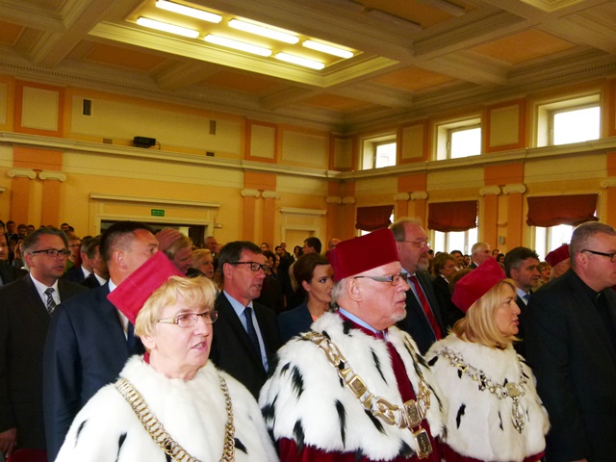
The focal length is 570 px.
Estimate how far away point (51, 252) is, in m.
2.514
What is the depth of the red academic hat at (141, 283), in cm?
144.0
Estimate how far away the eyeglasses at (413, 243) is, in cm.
248.0
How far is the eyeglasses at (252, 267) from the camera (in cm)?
231.0
